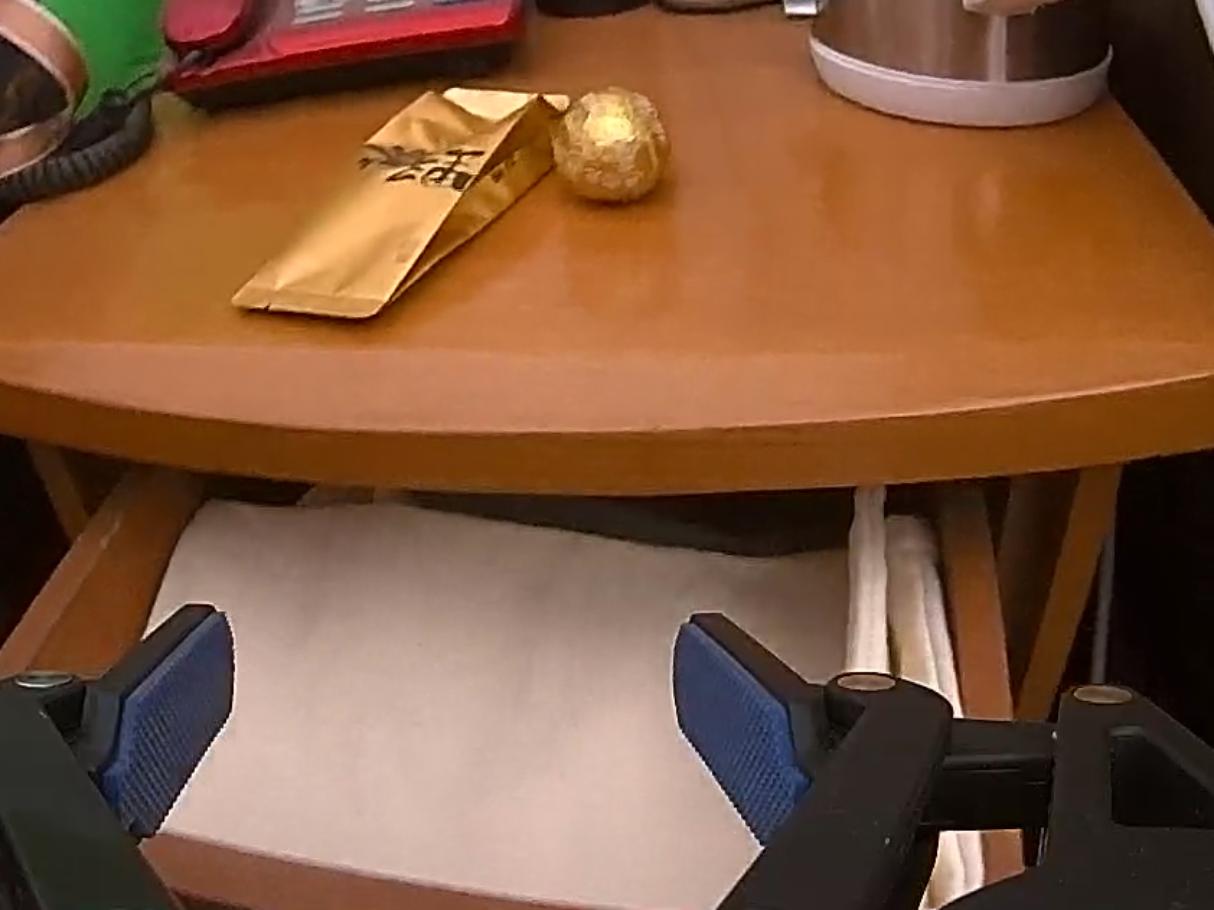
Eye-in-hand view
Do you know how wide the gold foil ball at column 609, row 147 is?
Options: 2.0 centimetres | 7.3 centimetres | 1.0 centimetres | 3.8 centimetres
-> 3.8 centimetres
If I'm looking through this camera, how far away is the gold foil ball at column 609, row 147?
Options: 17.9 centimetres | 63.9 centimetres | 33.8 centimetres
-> 33.8 centimetres
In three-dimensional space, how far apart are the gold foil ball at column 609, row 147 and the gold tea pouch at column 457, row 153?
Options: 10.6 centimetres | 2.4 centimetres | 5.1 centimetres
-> 5.1 centimetres
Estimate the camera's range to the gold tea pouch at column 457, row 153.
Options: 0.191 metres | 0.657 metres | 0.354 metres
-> 0.354 metres
